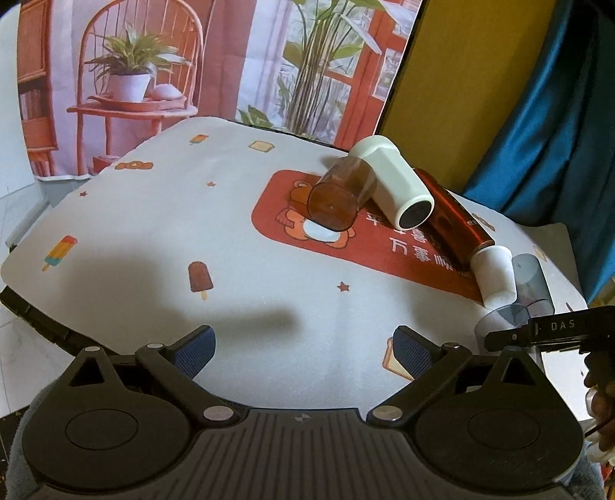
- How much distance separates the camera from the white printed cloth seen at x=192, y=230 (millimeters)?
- around 291 mm
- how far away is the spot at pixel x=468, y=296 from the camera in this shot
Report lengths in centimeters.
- around 32.7 cm
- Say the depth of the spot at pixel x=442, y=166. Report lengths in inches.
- around 24.4 in
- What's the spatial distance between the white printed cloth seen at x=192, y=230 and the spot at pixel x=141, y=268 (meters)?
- around 0.072 m
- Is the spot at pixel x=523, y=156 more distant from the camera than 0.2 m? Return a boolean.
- true
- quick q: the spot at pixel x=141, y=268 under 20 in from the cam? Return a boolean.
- true
